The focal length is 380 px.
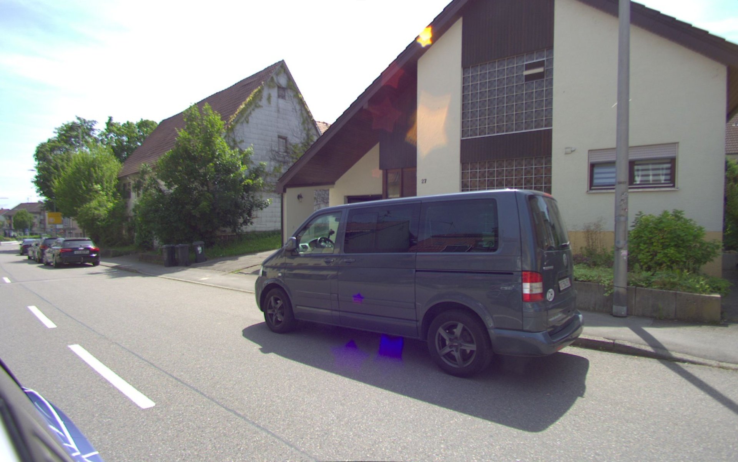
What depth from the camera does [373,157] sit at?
15.6 metres

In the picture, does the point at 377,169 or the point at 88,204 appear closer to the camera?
the point at 377,169

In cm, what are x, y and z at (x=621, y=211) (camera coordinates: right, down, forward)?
(393, -26, 584)

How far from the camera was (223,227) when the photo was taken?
19238mm

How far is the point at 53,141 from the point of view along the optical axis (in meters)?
55.2

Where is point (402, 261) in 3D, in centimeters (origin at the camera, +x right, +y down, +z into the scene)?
(45, 35, 440)

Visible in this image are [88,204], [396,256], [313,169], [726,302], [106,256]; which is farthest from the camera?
[88,204]

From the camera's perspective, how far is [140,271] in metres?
15.9

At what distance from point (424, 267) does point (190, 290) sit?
855 cm

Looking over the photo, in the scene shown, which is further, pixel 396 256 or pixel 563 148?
pixel 563 148

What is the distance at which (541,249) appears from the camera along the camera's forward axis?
3623mm

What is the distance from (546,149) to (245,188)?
1396 centimetres

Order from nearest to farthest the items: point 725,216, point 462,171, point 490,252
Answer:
point 490,252 < point 725,216 < point 462,171

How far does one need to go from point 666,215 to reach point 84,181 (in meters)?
32.3

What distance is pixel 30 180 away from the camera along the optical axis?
51.6 m

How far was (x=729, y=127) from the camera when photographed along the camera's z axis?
25.8 feet

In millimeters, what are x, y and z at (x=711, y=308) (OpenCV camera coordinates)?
(4859, 1074, 5354)

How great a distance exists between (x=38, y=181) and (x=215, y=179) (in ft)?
170

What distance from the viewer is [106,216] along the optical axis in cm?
2565

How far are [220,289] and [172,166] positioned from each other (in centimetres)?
904

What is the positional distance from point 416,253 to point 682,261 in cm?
569

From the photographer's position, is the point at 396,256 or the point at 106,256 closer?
the point at 396,256

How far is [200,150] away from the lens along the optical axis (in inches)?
729
